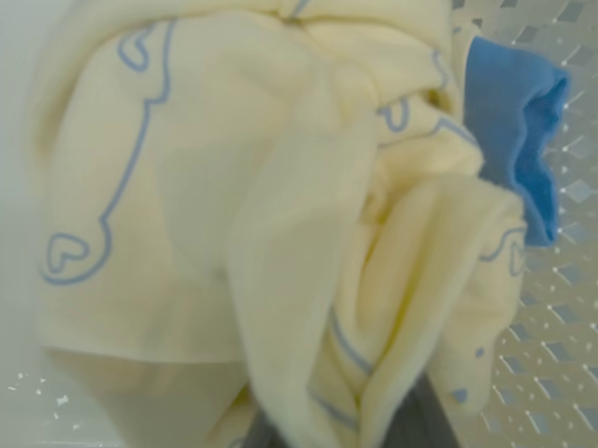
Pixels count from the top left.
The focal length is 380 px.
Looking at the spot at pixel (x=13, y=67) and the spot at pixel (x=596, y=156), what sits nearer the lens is the spot at pixel (x=13, y=67).
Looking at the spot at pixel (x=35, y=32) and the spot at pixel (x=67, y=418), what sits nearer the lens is the spot at pixel (x=35, y=32).
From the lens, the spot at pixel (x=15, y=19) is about 11.3 cm away.
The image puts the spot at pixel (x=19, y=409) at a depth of 13.3 cm.
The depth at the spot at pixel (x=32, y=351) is 13.1 cm.
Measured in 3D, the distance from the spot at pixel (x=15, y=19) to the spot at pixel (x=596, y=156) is 20.8 cm.
